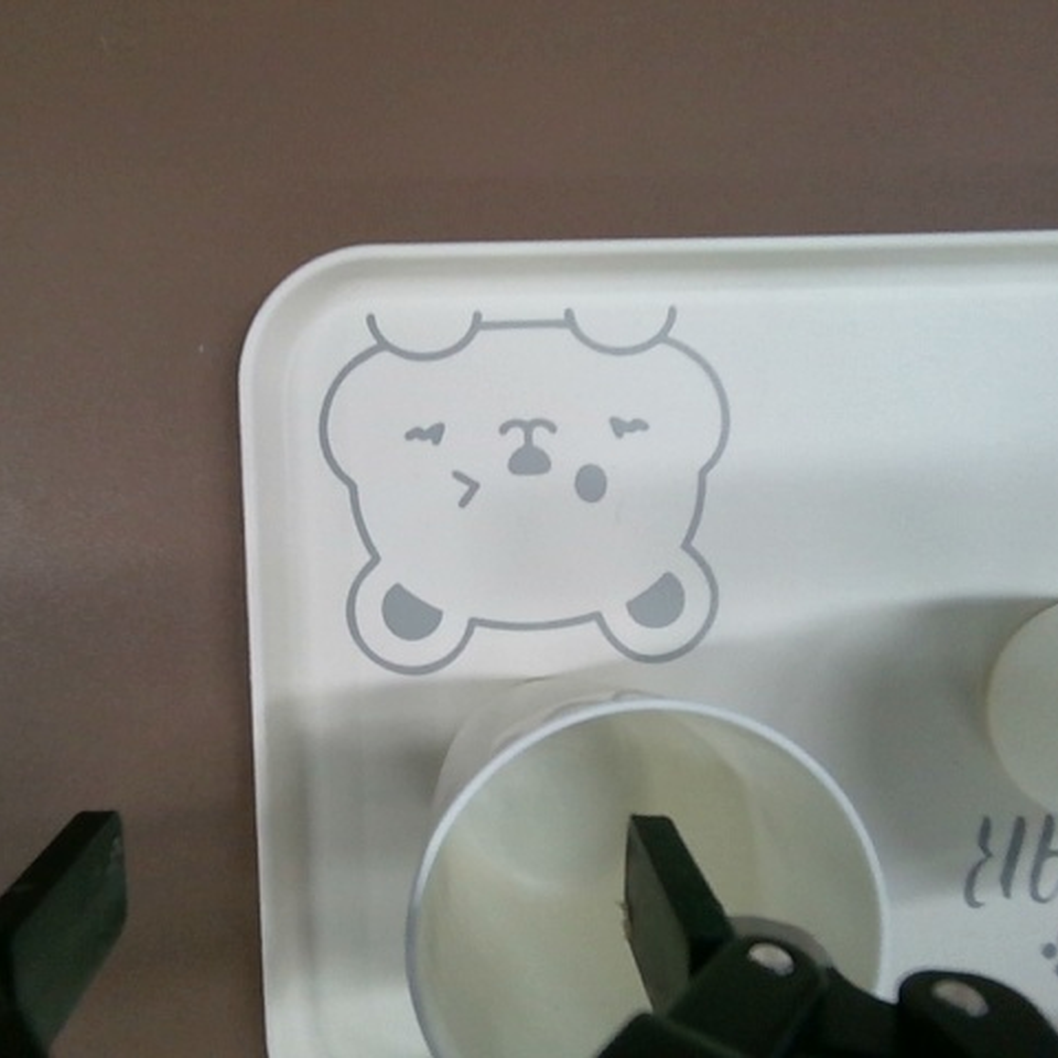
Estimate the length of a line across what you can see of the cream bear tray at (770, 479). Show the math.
Real size ~ 19.4 cm
Opposite edges: (253, 646), (1002, 643)
Apparent size = sqrt((1002 - 253)**2 + (646 - 643)**2) = 749 px
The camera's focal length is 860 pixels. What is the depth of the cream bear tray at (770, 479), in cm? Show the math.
Depth = focal length * real size / apparent size = 860 * 19.4 / 749 = 22.3 cm
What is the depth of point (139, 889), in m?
0.214
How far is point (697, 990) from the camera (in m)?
0.100
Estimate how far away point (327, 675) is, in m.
0.213
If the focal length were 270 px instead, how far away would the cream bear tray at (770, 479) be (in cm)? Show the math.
Depth = focal length * real size / apparent size = 270 * 19.4 / 749 = 7.0 cm
